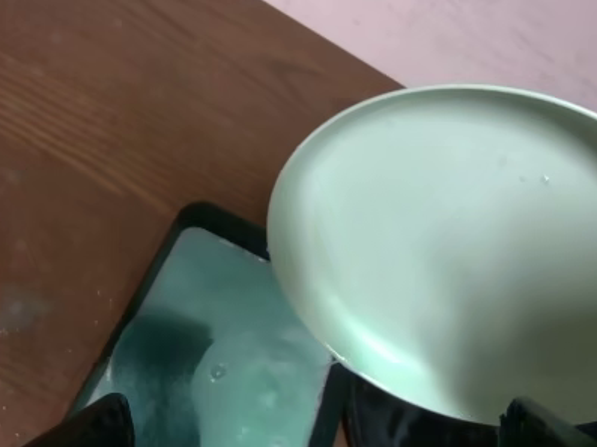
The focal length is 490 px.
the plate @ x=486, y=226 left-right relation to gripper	Right.
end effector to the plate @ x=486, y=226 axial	13cm.
